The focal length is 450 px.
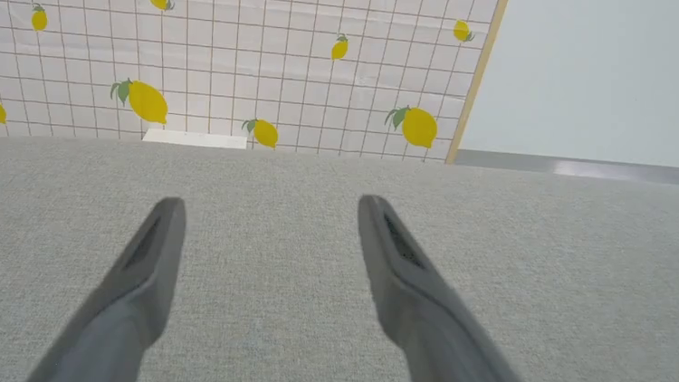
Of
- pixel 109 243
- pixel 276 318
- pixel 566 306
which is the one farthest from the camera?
pixel 566 306

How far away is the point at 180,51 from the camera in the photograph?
84.5 centimetres

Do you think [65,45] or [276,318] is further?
[65,45]

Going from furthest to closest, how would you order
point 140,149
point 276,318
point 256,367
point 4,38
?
point 4,38 > point 140,149 > point 276,318 > point 256,367

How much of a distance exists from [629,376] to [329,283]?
17.5 centimetres

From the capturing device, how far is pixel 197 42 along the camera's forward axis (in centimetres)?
84.2

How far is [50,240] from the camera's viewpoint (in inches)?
11.00

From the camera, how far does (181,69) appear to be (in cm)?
86.3

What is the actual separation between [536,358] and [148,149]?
0.353 metres

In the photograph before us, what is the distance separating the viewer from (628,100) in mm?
1273

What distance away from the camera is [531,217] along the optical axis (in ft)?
1.370

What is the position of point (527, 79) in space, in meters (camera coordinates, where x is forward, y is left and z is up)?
(1.195, -0.453, 0.278)

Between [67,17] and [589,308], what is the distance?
2.995ft

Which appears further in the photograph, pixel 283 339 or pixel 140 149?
pixel 140 149

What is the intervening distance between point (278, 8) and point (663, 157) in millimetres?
1173

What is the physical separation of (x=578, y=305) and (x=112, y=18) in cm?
85.2

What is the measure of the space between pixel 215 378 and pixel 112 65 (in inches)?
31.86

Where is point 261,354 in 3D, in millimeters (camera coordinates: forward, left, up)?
(238, 43, -88)

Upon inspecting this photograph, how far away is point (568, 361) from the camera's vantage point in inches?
11.09

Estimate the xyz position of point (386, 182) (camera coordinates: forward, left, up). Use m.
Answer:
(0.432, -0.041, 0.009)

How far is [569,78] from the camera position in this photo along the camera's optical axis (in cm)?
121.2

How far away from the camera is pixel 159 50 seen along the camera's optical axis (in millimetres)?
835

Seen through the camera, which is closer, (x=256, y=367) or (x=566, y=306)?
(x=256, y=367)
